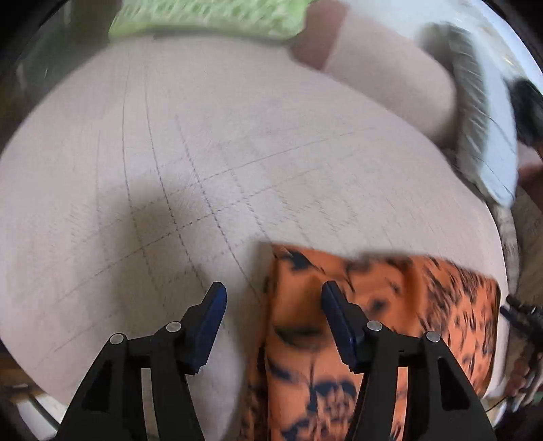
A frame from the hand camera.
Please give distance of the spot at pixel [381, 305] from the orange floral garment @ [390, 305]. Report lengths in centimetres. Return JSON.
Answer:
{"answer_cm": 1.0}
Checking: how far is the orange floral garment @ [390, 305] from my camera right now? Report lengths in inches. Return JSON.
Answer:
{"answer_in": 5.2}
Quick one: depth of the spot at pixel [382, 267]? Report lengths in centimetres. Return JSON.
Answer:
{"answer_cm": 14.8}
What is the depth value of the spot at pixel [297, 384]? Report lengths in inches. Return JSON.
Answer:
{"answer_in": 3.6}
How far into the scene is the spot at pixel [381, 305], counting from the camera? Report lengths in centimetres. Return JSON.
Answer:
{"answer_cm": 13.0}
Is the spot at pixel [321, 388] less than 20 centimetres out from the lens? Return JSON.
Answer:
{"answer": true}
